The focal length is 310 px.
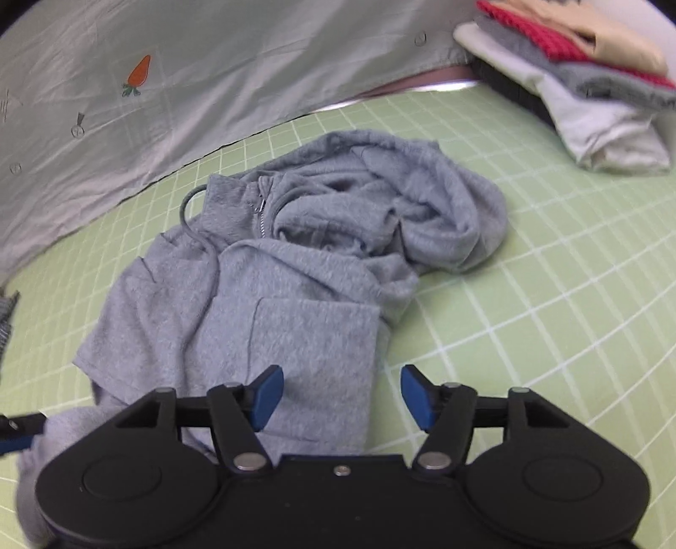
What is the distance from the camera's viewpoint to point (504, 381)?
0.181 meters

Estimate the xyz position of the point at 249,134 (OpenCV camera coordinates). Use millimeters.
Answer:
(-150, -244, 427)

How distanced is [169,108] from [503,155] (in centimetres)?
47.7

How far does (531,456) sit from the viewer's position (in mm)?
51

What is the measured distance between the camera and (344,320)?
0.160 m

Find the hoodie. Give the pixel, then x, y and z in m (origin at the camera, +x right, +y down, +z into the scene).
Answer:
(275,303), at (-0.039, 0.006, 0.171)

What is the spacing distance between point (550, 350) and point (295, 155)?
0.316 m

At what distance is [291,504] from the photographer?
44 mm

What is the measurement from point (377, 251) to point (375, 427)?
0.118 meters

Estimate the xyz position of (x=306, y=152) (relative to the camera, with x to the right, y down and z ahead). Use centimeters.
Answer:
(-4.4, -15.8, 32.9)

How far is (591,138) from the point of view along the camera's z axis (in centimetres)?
24.3

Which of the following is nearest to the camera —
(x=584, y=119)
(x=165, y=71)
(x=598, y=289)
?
(x=598, y=289)

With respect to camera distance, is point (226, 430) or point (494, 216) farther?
point (494, 216)

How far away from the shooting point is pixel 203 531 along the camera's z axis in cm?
3.5

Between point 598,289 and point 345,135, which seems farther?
point 345,135

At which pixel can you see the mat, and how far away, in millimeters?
[527,274], 221 millimeters

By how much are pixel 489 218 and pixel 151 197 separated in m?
0.448

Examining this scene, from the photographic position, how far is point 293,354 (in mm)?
157

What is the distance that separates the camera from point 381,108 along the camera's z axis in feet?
1.354
